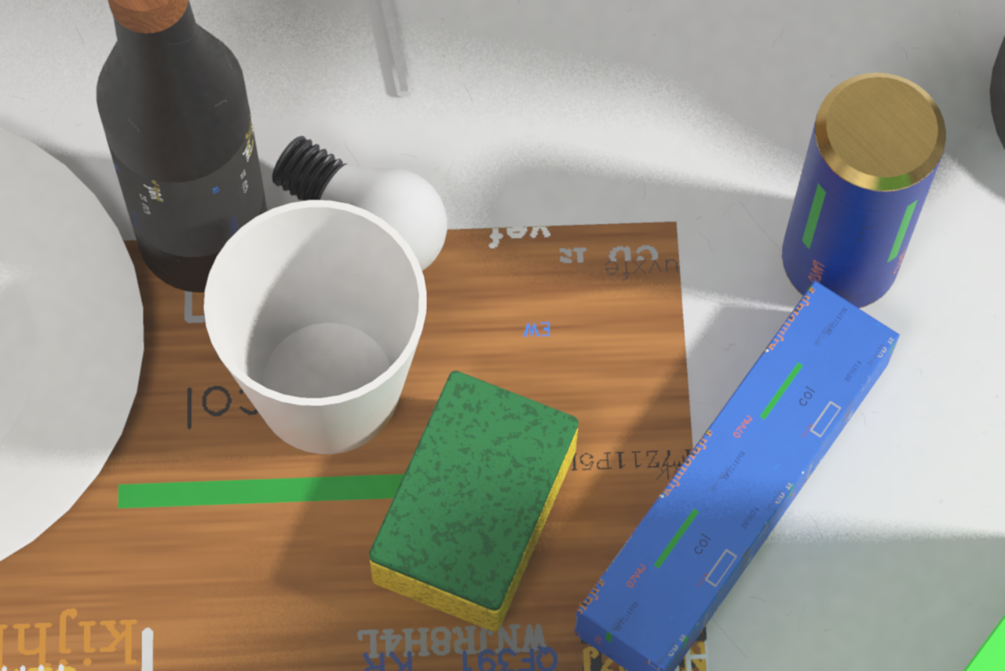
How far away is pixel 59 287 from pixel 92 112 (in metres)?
0.092

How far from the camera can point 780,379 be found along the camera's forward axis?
1120mm

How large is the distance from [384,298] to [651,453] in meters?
0.136

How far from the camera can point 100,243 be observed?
1164 millimetres

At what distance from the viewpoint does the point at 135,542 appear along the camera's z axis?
1.130 meters

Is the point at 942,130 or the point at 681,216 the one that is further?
the point at 681,216

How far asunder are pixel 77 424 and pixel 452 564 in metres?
0.179

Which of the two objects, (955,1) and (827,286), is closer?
(827,286)

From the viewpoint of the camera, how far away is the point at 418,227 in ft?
3.737

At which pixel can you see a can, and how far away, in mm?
(863, 186), 1053 mm

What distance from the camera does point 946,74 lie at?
1.219 m

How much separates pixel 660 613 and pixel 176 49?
0.997 feet

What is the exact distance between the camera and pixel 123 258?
1.160 metres

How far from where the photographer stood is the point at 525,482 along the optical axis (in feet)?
3.613

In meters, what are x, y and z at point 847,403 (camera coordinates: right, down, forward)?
(0.147, 0.029, 1.117)

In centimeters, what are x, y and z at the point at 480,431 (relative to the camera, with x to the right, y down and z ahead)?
(-0.9, 4.1, 111.0)

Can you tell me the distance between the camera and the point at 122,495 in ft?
3.735

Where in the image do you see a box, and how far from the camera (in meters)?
[736, 484], 1.103 meters
